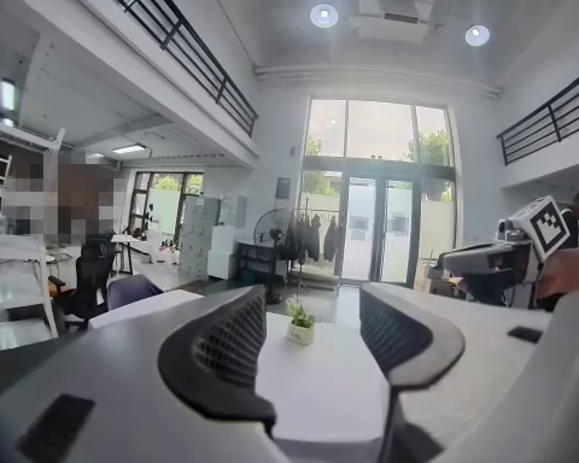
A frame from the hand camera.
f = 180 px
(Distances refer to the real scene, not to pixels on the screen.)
If I drew a straight line from pixel <156, 241> to pixel <431, 117>, how long would it be? Answer in a sentence. As the crow flies, pixel <156, 241> to pixel <431, 117> is 8.06 metres.
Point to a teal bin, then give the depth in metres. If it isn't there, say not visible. not visible
How far from the camera would you say pixel <280, 279> is? Answer in a sentence. The depth of pixel <280, 279> is 3.85 metres.
